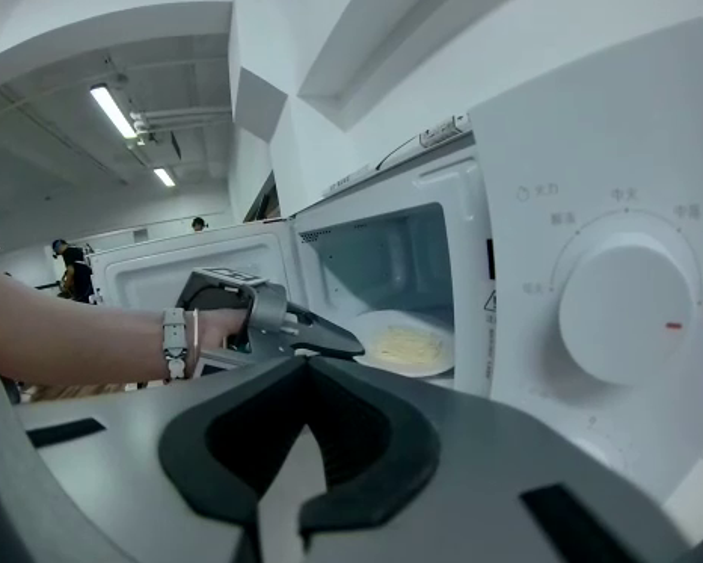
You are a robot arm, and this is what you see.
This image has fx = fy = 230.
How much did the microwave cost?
I can't tell the microwave's price from the photo.
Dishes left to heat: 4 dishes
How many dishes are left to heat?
There are 4 dishes left to heat.
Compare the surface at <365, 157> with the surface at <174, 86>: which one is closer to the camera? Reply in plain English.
It looks like the surface at <365, 157> is nearer.
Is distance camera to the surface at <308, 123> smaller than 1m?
Yes.
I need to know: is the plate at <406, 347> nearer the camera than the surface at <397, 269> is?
Yes.
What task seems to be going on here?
Using a microwave to heat food
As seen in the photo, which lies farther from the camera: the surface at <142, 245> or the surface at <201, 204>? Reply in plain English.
That would be the surface at <201, 204>.
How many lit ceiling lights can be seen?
There are two lit ceiling lights.
